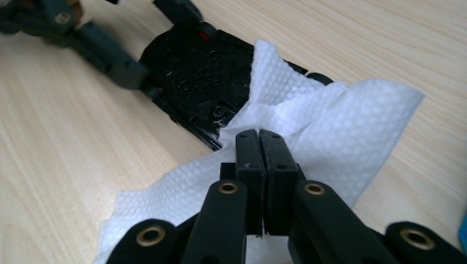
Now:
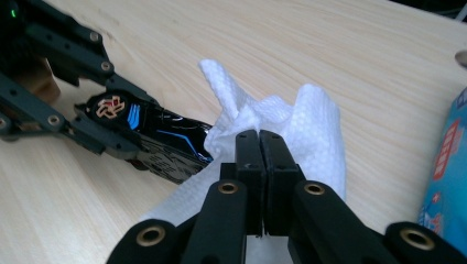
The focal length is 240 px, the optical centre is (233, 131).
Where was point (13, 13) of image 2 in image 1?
moved
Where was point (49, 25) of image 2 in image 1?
moved
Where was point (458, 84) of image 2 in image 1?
out of view
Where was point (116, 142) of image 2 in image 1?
moved
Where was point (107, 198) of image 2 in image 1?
[131, 132]
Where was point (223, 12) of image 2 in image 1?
out of view
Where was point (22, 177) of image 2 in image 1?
[48, 109]
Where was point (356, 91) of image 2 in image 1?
[410, 36]
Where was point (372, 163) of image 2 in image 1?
[427, 112]
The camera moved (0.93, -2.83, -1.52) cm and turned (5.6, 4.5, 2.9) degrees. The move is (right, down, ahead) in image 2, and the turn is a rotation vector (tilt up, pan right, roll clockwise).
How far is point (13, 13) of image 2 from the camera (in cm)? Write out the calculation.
Same point in image 1: it moved, so can't triangulate
Depth ≈ 13.7 cm
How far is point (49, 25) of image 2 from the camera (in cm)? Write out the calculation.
Same point in image 1: it moved, so can't triangulate
Depth ≈ 15.2 cm
